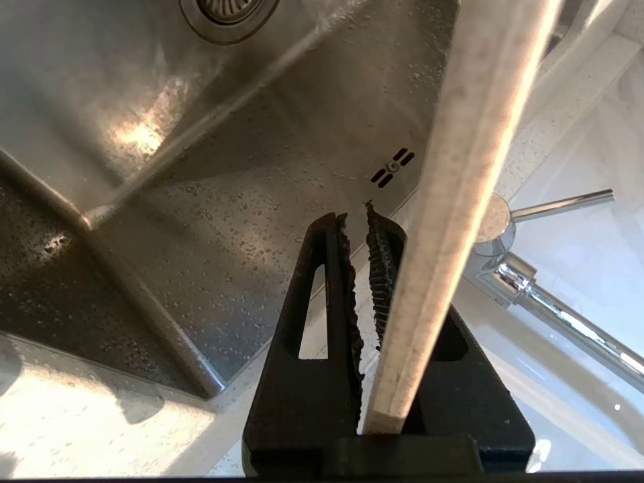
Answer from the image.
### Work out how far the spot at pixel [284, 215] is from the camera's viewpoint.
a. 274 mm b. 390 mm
b

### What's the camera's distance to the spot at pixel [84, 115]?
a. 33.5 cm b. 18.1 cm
a

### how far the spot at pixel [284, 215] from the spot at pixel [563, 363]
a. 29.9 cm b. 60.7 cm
a

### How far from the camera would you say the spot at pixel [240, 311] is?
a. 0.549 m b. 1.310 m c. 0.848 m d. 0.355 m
d

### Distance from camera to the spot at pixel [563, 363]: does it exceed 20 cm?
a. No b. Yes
b

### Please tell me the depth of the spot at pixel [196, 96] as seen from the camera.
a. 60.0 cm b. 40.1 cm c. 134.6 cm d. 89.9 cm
b

